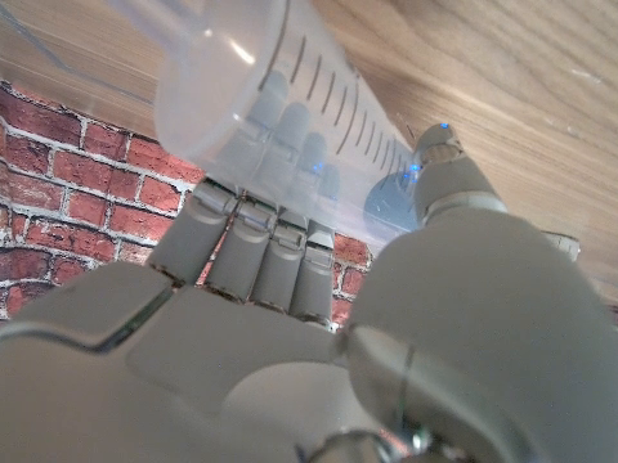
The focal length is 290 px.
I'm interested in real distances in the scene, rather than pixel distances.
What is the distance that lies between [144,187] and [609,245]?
2.529ft

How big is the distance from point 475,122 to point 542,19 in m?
0.08

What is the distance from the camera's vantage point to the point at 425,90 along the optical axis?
0.623ft

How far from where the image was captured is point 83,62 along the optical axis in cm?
30.8

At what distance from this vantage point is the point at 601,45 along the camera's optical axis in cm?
13.1

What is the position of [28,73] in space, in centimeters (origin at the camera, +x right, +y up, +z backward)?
(-43.1, 22.4, -41.5)

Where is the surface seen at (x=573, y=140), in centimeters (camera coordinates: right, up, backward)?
(16.7, 5.3, -19.7)

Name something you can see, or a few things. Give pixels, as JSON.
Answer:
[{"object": "graduated barrel", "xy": [256, 77]}]

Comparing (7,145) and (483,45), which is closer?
(483,45)

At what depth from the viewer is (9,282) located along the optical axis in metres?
0.50

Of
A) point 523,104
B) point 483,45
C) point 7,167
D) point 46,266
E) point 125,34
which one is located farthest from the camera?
point 46,266

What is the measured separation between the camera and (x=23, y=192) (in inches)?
21.76

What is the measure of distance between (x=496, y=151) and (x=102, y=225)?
2.349ft

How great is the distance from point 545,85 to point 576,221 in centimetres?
24.4

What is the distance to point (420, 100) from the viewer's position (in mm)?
202

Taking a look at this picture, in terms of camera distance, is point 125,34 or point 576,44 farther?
point 125,34

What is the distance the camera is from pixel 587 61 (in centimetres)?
13.9

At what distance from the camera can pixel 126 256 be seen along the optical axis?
0.62 m
